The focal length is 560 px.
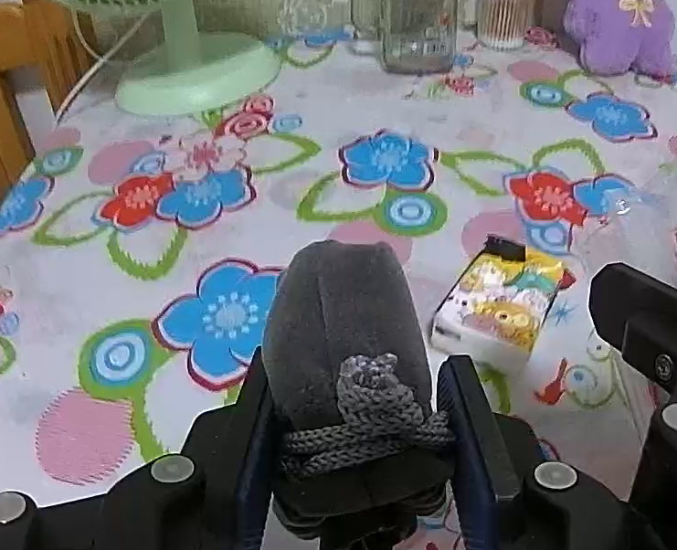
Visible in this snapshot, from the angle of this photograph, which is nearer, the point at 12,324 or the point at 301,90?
the point at 12,324

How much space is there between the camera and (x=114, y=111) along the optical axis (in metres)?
0.51

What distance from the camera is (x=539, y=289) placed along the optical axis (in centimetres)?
27.6

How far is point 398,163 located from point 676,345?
32.9 cm

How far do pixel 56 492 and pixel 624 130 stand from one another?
1.597ft

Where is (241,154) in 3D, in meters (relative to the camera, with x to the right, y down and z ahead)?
(-0.076, -0.093, 0.429)

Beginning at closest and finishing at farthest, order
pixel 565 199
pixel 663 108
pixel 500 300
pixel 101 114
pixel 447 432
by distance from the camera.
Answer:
pixel 447 432 < pixel 500 300 < pixel 565 199 < pixel 663 108 < pixel 101 114

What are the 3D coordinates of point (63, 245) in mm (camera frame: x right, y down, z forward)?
(-193, -17, 363)

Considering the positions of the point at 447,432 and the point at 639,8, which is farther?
the point at 639,8

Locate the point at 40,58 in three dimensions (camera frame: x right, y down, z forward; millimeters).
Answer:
(-360, -249, 569)

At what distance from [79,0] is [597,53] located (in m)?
0.49

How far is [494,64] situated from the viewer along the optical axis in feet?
1.75

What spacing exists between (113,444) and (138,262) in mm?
132

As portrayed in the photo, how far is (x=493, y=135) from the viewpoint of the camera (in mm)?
430

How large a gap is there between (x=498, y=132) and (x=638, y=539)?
410 millimetres

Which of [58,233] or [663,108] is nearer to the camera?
[58,233]

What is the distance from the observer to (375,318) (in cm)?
10.0

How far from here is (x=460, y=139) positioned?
428 millimetres

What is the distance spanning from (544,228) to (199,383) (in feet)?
0.76

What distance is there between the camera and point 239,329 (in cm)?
30.3

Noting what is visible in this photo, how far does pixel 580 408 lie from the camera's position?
250mm

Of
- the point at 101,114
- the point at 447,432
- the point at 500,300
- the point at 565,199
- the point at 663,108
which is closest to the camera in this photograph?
the point at 447,432

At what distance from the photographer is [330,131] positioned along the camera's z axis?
44.8 centimetres
